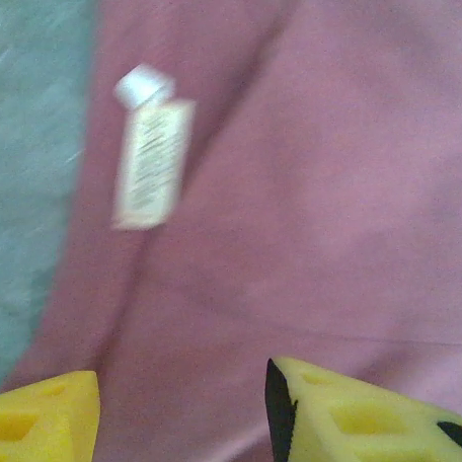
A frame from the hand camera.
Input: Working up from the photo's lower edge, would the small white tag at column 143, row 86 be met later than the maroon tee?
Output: yes
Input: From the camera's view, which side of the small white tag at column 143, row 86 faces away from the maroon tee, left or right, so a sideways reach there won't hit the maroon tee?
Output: left
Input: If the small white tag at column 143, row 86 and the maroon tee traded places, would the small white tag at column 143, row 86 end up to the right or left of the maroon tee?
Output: right
